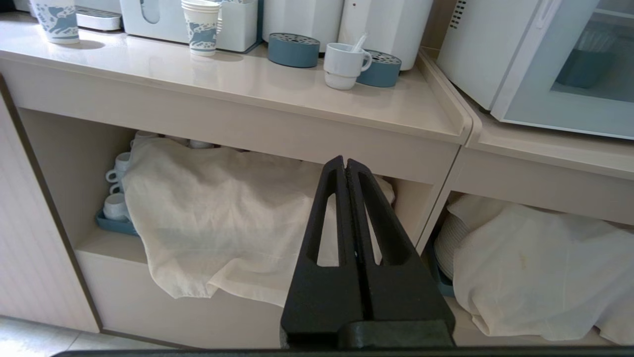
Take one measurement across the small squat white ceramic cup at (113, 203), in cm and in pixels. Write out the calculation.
Real size ≈ 7.5 cm
Endpoints: (111, 194), (118, 220)
Size in pixels = sqrt((118 - 111)^2 + (220 - 194)^2) = 27 px
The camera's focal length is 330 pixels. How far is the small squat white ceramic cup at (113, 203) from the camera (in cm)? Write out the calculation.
Depth = focal length * real size / size in pixels = 330 * 7.5 / 27 = 91.7 cm
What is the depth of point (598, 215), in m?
0.587
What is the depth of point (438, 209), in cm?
62.4
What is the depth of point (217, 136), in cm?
59.3
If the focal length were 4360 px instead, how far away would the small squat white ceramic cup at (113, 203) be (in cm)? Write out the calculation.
Depth = focal length * real size / size in pixels = 4360 * 7.5 / 27 = 1211.1 cm
